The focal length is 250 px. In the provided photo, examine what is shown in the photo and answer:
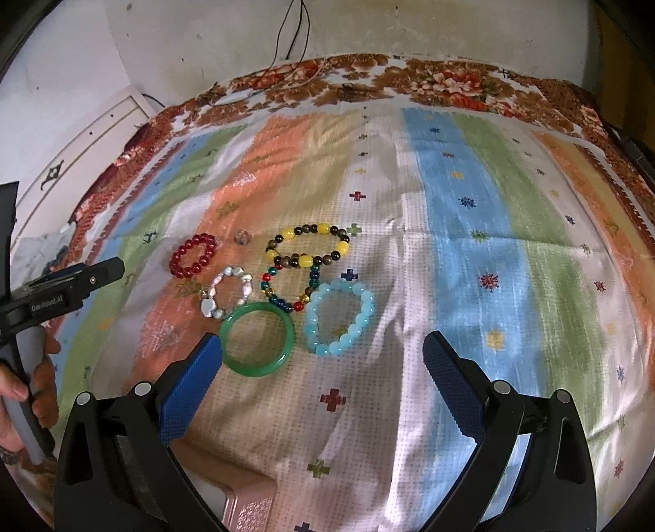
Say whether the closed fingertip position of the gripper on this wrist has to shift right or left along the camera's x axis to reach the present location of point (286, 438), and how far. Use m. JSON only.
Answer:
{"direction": "left", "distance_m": 0.033}

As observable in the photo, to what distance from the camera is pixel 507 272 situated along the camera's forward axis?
21.1 cm

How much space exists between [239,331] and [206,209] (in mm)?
226

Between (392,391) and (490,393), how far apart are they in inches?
4.79

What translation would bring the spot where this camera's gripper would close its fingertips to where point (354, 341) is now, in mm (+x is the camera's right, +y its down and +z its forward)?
(22, 25, 74)

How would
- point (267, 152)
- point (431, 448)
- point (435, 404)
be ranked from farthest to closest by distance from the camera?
1. point (267, 152)
2. point (435, 404)
3. point (431, 448)

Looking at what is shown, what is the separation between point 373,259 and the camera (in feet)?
0.814

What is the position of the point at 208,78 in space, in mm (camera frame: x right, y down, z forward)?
(-509, -816, 761)

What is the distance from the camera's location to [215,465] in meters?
0.145

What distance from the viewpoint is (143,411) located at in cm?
5.2

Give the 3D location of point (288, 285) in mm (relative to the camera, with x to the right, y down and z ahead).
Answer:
(-38, 18, 250)

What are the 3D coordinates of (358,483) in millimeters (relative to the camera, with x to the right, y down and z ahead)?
(23, 152, 128)

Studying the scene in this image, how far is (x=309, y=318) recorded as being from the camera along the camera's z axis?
22.1 cm

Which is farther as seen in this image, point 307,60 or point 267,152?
point 307,60

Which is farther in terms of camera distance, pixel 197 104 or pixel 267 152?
pixel 197 104

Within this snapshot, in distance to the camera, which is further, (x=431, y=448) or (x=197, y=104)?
(x=197, y=104)

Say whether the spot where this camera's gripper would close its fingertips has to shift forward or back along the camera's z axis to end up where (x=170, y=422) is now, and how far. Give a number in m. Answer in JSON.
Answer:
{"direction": "back", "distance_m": 0.071}

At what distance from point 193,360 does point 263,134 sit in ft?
1.705

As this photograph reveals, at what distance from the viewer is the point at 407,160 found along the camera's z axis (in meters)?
0.336

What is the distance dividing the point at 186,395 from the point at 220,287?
20.3cm

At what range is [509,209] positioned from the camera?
0.259 meters

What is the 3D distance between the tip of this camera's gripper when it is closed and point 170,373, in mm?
81

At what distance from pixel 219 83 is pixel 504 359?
1217 mm

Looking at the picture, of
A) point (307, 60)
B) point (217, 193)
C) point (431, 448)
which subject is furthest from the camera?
point (307, 60)

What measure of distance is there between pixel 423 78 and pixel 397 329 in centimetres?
74.5

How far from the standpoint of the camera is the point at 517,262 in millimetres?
216

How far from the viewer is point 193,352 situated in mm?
89
